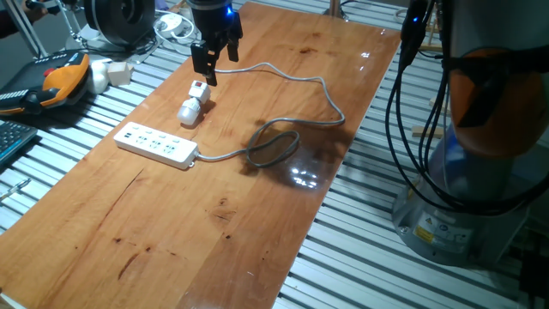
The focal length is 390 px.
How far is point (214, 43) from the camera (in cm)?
75.3
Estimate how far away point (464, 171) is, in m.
0.66
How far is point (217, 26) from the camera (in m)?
0.72
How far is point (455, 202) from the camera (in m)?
0.66
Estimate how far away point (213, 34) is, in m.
0.74
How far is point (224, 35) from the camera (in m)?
0.77
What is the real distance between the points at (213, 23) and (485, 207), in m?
0.56
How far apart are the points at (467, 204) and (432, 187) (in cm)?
6.1
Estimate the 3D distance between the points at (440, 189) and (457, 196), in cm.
2.9
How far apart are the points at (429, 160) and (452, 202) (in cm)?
8.4
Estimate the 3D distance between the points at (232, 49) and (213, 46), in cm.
9.3
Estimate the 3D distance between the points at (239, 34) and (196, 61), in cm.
13.5
